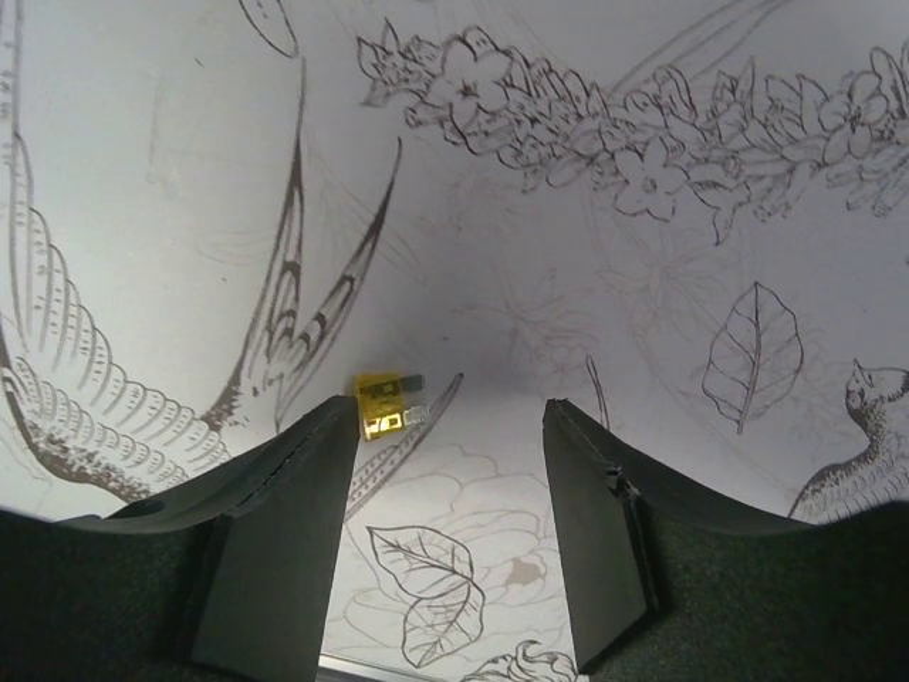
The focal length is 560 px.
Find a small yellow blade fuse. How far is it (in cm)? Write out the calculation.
Pixel: (389, 398)
Edges: (387, 374), (395, 431)
Span in pixels = sqrt((395 - 387)**2 + (431 - 374)**2) = 58 px
Physical span ~ 1.7 cm
Distance from the camera = focal length * physical span / span in pixels = 560 * 1.7 / 58 = 16.4 cm
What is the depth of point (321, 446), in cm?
11.1
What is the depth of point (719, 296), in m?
0.158
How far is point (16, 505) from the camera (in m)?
0.148
